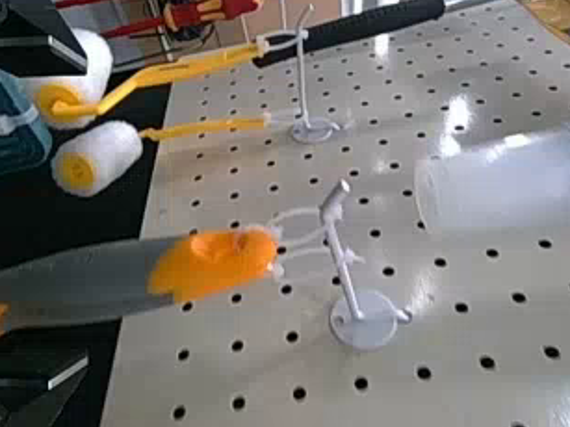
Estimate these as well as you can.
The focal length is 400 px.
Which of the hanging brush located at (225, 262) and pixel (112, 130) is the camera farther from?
pixel (112, 130)

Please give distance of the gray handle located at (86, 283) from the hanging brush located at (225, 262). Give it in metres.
0.049 metres

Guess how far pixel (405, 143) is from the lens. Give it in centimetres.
30.0 centimetres

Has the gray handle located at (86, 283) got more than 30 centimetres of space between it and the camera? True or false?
false

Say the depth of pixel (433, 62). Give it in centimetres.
37.7 centimetres

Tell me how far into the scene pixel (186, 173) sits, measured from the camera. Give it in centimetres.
31.7 centimetres

